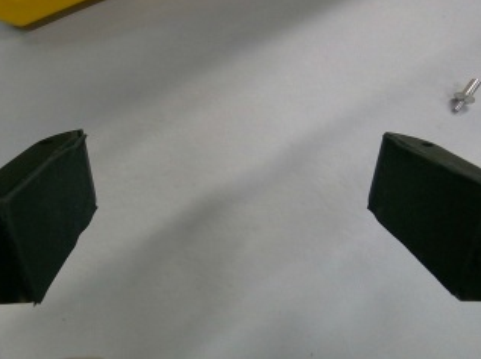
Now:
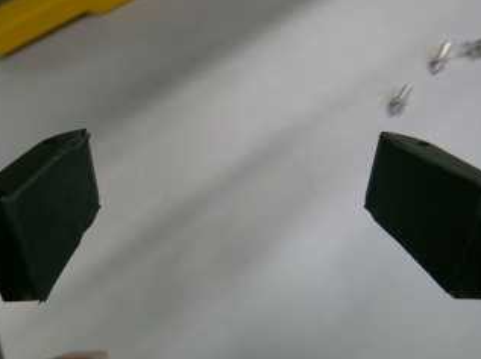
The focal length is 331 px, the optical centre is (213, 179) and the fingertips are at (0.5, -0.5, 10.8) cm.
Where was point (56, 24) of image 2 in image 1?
out of view
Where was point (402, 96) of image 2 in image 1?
[468, 92]
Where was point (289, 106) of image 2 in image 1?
[335, 98]
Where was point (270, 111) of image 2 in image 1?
[313, 102]
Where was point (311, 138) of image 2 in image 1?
[361, 133]
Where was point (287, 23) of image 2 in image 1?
[334, 12]
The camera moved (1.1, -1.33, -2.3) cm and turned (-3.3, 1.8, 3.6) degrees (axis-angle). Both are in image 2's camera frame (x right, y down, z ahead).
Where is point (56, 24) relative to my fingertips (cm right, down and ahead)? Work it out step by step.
Same point in image 1: out of view, so can't triangulate
Depth ~ 20.1 cm
Right of the camera ~ -9.7 cm
Down from the camera ~ -9.5 cm
Offset = (right, down, depth) - fingertips = (-9.7, -9.5, 20.1) - (0.5, -0.5, 10.8) = (-10.2, -9.0, 9.3) cm
Would closing now pinch that exact spot? no
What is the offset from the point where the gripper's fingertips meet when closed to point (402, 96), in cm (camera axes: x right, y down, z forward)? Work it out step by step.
Same point in image 1: (468, 92)
Lens distortion: small
Corrected for the turn = (468, 92) rotated by (3.3, -1.8, -3.6) degrees = (450, 58)
Disparity in x = 450 - 402 = 48 px
Pixels from centre = 450 - 213 = 237 px
Depth = (focal length * move right - pixels from centre * move ahead) / disparity = (331 * 1.1 - 237 * (-2.3)) / 48 = (364.1 - (-545.1)) / 48 = 909.2 / 48 = 18.9 cm
Right of the camera = (x - centre x) * depth / focal length = (402 - 213) * 18.9 / 331 = 10.8 cm
Down from the camera = (y - centre y) * depth / focal length = (96 - 179) * 18.9 / 331 = -4.7 cm
Offset = (right, down, depth) - fingertips = (10.8, -4.7, 18.9) - (0.5, -0.5, 10.8) = (10.3, -4.2, 8.1) cm
Would closing now pinch that exact spot? no
